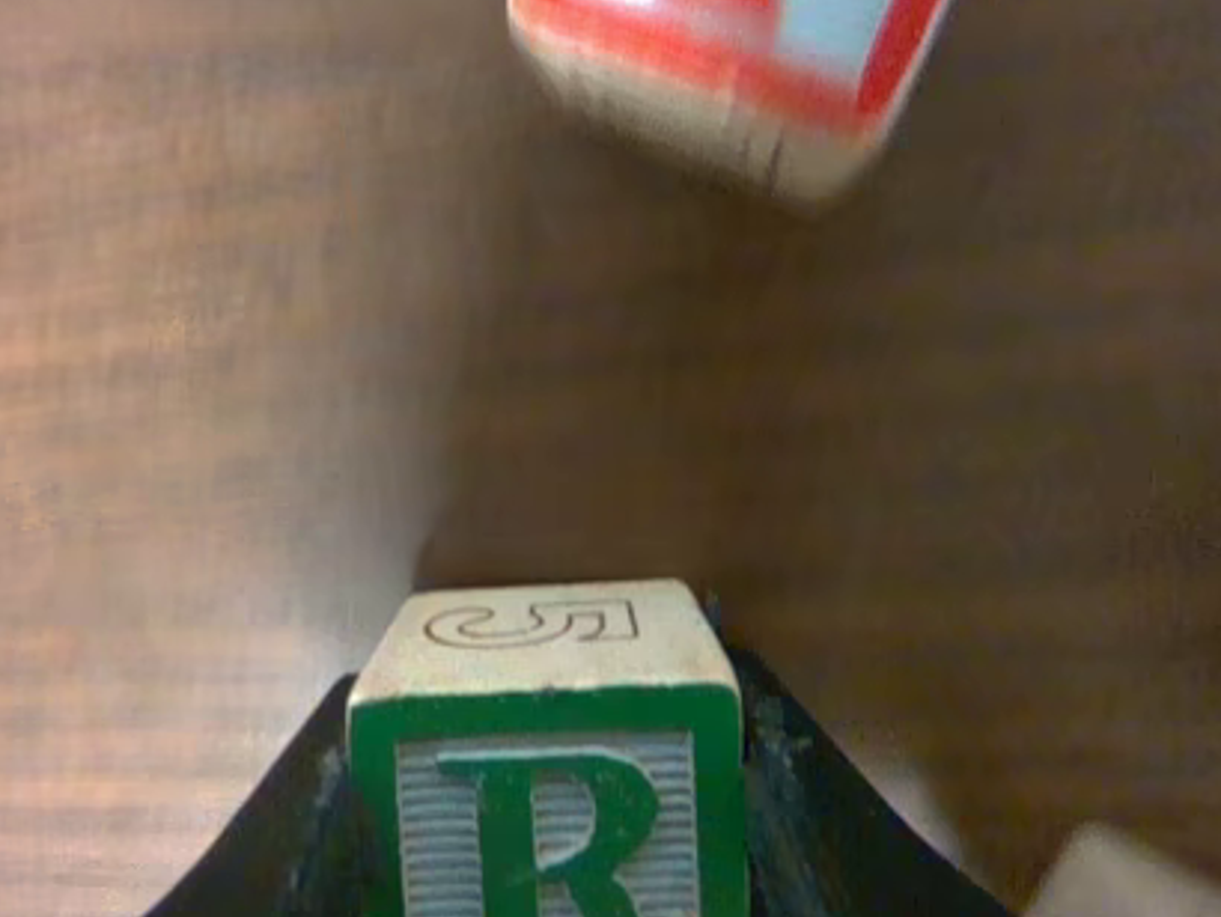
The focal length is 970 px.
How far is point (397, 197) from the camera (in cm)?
10.5
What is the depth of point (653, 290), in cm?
10.0
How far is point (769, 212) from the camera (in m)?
0.10
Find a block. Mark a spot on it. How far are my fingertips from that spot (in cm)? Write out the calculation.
Where the fingertips would meet: at (518, 748), depth: about 9.5 cm
Block: at (546, 698), depth: about 7.2 cm
Forward = object depth - fingertip depth = 7.2 - 9.5 = -2.3 cm
Right of the fingertips: about 0.2 cm
Down from the fingertips: about -1.2 cm
Total distance = sqrt(forward^2 + right^2 + down^2) = sqrt((-2.3)^2 + 0.2^2 + (-1.2)^2) = 2.6 cm
